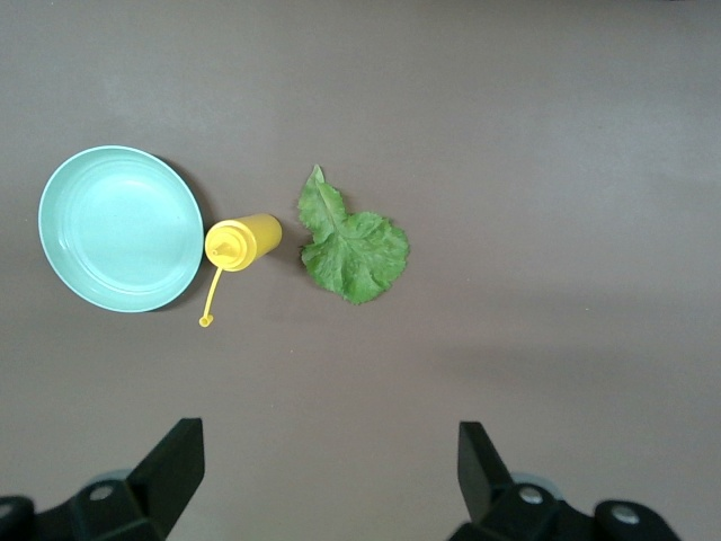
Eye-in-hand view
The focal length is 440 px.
Would you say pixel (540, 34) lies more than 70 cm from where the camera is? Reply YES or NO.
NO
Work out how far pixel (279, 415) is from the camera's viewpoint. Use centimetres. Use a full sentence.
The z-distance from the camera to pixel (279, 415) is 58.5 cm.
Distance, pixel (310, 469) to pixel (279, 415)? Use centimetres. Use a full sentence.
Between pixel (310, 469) and pixel (279, 415), the distance is 9.1 cm.
dist pixel (204, 508) to pixel (381, 338)? Use centimetres. Use a full sentence.
The direct distance between pixel (204, 508) and pixel (381, 338) works out to 36.1 cm.
Taking depth into account, what's the distance between pixel (585, 360) and pixel (361, 179)? Use centimetres. Use a full sentence.
The 3D distance between pixel (585, 360) and pixel (361, 179) comes to 36.7 cm.
